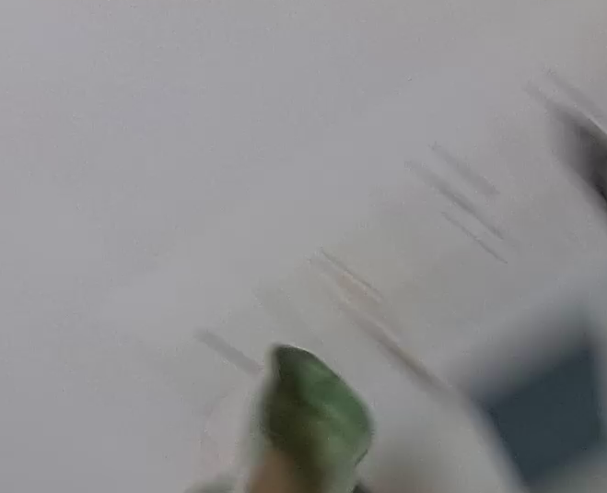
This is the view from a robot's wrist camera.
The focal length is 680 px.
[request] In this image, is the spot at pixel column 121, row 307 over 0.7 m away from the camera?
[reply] No
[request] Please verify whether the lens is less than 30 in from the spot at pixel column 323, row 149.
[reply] Yes
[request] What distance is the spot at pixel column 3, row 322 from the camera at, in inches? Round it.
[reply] Its depth is about 16 in.
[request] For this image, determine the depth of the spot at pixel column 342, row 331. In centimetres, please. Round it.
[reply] I'd estimate 44 cm.
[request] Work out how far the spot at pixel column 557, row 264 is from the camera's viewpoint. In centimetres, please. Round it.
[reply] Roughly 44 cm from the viewpoint.
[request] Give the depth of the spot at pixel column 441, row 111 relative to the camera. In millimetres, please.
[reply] 391 mm from the camera.
